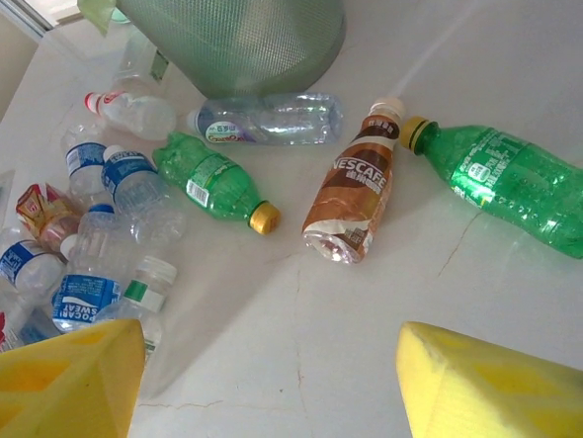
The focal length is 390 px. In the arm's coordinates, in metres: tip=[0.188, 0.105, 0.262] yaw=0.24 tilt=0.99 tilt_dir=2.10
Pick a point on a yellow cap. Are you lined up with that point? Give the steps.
Yellow cap: at (265, 218)
Going straight down, the gripper lands at: (397, 378)
Offset right in the image ≈ -0.098 m
Offset up in the image ≈ 0.140 m
Image right, in the arm's axes = (cos(yaw), sin(yaw)) = (cos(0.24), sin(0.24)) = (0.971, 0.238)
Image up, in the arm's axes = (-sin(yaw), cos(yaw)) = (-0.238, 0.971)
Move = offset right · image right + offset up · image up = -0.098 · (0.971, 0.238) + 0.140 · (-0.238, 0.971) = (-0.128, 0.113) m
New position = tip + move = (0.188, 0.105) + (-0.128, 0.113) = (0.060, 0.218) m
Distance to move = √((-0.128)² + 0.113²) = 0.171 m
Lined up (within 0.02 m)? 0.171 ≥ 0.02, so no
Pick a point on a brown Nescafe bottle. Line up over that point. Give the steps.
Brown Nescafe bottle: at (340, 225)
Going straight down, the gripper lands at: (397, 378)
Offset right in the image ≈ -0.021 m
Offset up in the image ≈ 0.108 m
Image right, in the arm's axes = (cos(yaw), sin(yaw)) = (cos(0.24), sin(0.24)) = (0.971, 0.238)
Image up, in the arm's axes = (-sin(yaw), cos(yaw)) = (-0.238, 0.971)
Move = offset right · image right + offset up · image up = -0.021 · (0.971, 0.238) + 0.108 · (-0.238, 0.971) = (-0.046, 0.100) m
New position = tip + move = (0.188, 0.105) + (-0.046, 0.100) = (0.142, 0.205) m
Distance to move = √((-0.046)² + 0.100²) = 0.110 m
Lined up before the move (within 0.02 m)? 0.110 ≥ 0.02, so no
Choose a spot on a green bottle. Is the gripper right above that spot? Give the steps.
Green bottle: at (505, 175)
Going straight down, the gripper lands at: (397, 378)
Offset right in the image ≈ 0.099 m
Offset up in the image ≈ 0.128 m
Image right, in the arm's axes = (cos(yaw), sin(yaw)) = (cos(0.24), sin(0.24)) = (0.971, 0.238)
Image up, in the arm's axes = (-sin(yaw), cos(yaw)) = (-0.238, 0.971)
Move = offset right · image right + offset up · image up = 0.099 · (0.971, 0.238) + 0.128 · (-0.238, 0.971) = (0.066, 0.148) m
New position = tip + move = (0.188, 0.105) + (0.066, 0.148) = (0.254, 0.253) m
Distance to move = √(0.066² + 0.148²) = 0.162 m
Lined up (within 0.02 m)? 0.162 ≥ 0.02, so no
